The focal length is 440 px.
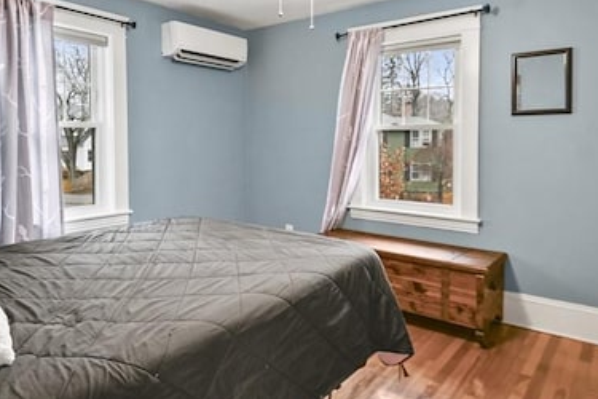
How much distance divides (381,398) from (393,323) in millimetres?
455

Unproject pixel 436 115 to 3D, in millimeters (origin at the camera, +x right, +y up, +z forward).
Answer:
(1061, 663, 3416)

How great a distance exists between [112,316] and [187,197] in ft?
8.71

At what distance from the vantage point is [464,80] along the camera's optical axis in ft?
10.4

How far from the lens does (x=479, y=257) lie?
3.06m

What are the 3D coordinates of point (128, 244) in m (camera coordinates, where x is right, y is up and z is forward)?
(-0.85, -0.22, 2.23)

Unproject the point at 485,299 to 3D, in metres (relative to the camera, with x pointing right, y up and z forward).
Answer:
(1.15, -0.60, 2.87)

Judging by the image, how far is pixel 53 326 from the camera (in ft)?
4.37

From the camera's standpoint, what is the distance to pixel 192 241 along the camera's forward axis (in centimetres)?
229

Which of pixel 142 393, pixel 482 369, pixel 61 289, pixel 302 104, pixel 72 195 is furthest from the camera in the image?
pixel 302 104

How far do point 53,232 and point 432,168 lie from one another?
2.74 meters

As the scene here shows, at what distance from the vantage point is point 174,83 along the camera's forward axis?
3.74 m

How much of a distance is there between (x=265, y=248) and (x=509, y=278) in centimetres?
191

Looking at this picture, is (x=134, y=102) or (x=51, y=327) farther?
(x=134, y=102)

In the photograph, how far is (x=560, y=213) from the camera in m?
2.94

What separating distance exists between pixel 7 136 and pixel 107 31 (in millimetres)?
1092

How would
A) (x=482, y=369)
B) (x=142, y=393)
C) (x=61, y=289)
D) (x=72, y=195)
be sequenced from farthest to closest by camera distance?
1. (x=72, y=195)
2. (x=482, y=369)
3. (x=61, y=289)
4. (x=142, y=393)

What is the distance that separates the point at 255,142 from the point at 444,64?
1.93 metres

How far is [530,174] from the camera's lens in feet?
9.88

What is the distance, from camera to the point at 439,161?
3.45 m

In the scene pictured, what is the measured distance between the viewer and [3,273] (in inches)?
68.9

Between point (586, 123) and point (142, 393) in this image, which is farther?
point (586, 123)
